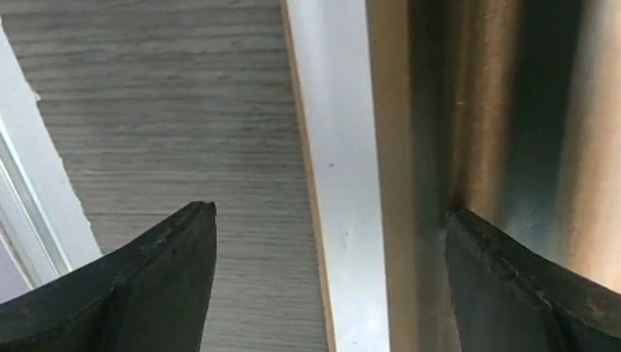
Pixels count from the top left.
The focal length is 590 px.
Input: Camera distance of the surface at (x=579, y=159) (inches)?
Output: 5.2 inches from the camera.
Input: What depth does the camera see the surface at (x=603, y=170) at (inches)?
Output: Approximately 5.2 inches.
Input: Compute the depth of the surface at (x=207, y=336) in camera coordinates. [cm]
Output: Maybe 20.5 centimetres.
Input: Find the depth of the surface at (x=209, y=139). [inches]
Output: It's roughly 6.1 inches from the lens.
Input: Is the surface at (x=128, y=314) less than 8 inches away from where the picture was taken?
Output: Yes.
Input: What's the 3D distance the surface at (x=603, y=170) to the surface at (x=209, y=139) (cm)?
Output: Just about 9.7 centimetres.
